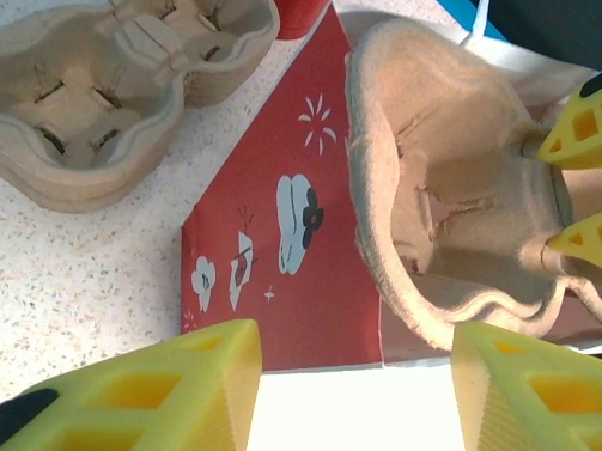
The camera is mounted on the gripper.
Scanning the photo from its left edge to its right, does the centre come before or after the brown pulp cup carrier?
[A] before
[B] after
Answer: [A]
If one sentence says the brown pulp cup carrier is not left of centre and another says the brown pulp cup carrier is not right of centre, which sentence is wrong, the first or the second?
[A] the second
[B] the first
Answer: [A]
